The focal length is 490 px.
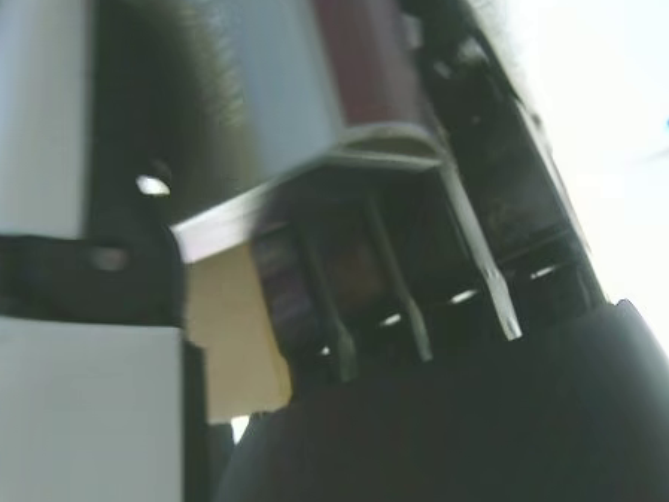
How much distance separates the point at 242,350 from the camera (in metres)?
0.30

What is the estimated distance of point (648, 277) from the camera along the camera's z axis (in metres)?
0.43

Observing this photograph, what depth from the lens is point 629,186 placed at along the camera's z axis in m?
0.44

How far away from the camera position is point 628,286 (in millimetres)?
435

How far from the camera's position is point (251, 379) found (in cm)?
29.3

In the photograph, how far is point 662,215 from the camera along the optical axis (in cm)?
42.5

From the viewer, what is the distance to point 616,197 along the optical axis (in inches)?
17.65

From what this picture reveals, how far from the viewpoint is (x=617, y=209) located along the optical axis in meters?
0.45
